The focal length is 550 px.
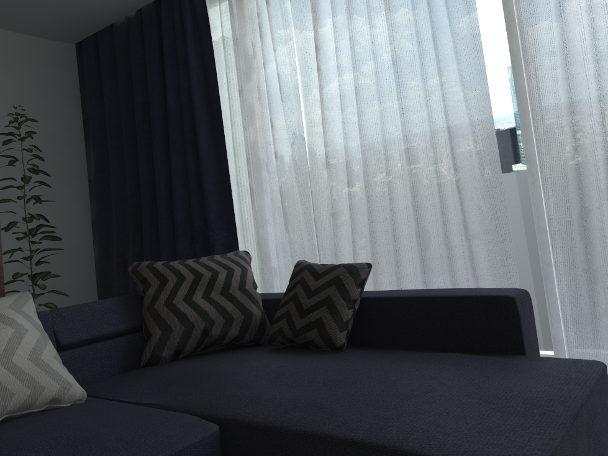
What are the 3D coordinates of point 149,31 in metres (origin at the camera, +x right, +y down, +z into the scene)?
(-1.13, -1.44, 3.91)

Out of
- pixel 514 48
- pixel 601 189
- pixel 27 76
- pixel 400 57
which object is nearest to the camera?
pixel 601 189

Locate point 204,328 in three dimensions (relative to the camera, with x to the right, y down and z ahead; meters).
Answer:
(-0.43, 0.43, 2.38)

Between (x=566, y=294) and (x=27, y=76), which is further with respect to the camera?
(x=27, y=76)

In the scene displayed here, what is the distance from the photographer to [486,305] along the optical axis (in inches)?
78.2

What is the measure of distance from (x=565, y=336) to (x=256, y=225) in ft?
5.97

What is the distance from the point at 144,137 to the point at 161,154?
248 millimetres

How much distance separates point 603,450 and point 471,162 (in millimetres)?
1452

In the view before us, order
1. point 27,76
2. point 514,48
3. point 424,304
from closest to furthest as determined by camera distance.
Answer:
1. point 424,304
2. point 514,48
3. point 27,76

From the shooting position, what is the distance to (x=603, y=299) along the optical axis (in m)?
2.31

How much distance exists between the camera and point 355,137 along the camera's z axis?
3.06 metres

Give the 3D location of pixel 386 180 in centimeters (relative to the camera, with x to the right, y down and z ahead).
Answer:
(44, -25, 291)

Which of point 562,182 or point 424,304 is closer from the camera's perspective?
point 424,304

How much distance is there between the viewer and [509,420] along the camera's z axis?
138 centimetres

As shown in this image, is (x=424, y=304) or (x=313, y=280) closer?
(x=424, y=304)

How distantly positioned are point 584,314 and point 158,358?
70.4 inches

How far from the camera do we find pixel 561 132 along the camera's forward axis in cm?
237

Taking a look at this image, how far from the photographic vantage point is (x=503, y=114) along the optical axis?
2628 millimetres

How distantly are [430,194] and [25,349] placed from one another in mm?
1925

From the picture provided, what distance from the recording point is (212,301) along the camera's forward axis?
2.45m

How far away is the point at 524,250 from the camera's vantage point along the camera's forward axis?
2.62 metres

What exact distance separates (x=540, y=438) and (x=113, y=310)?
178 centimetres

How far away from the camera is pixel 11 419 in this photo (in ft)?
5.76
